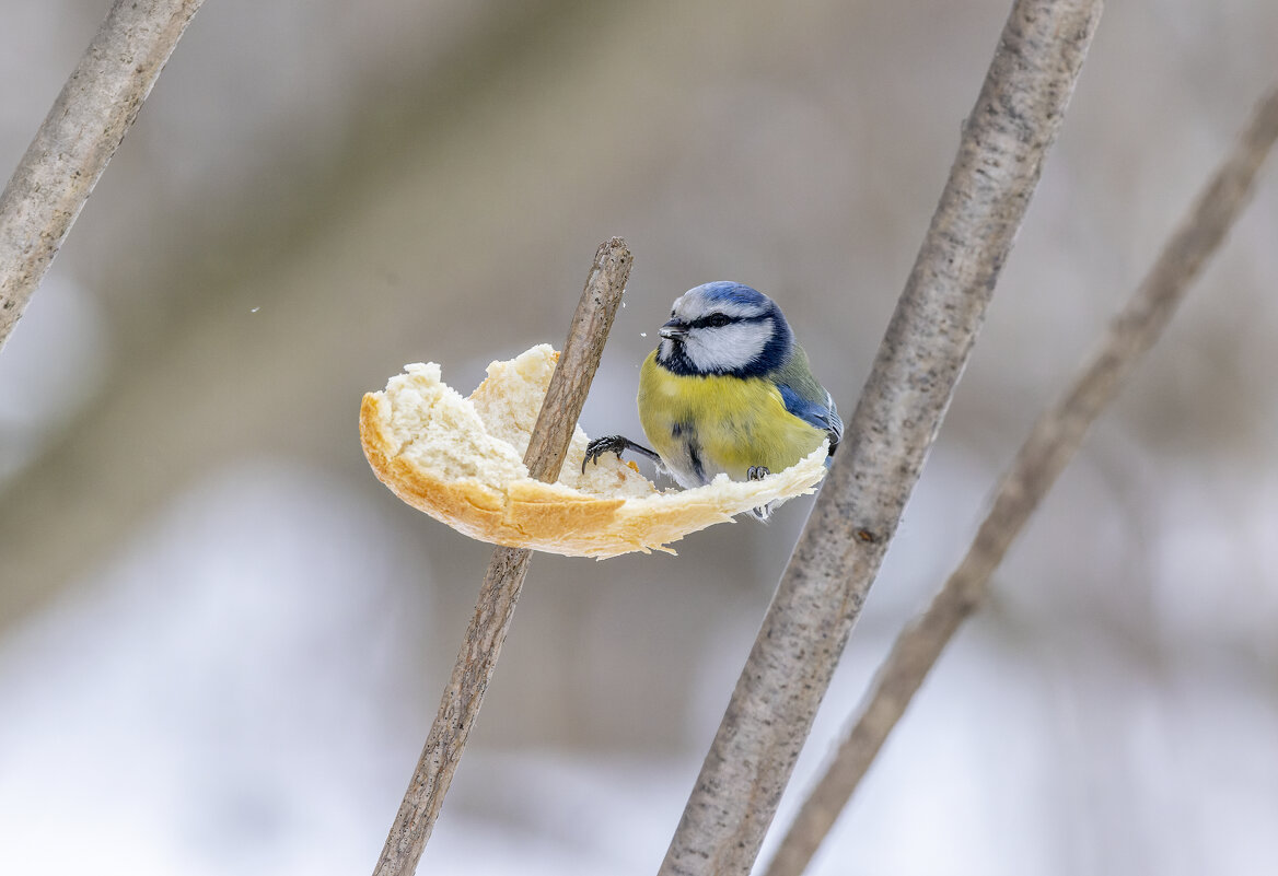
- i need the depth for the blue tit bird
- The depth is 33.0 cm.
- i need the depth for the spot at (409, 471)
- The depth is 22.6 cm.
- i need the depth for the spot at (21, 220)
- The depth is 21.1 cm.
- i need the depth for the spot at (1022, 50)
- The depth is 19.3 cm.
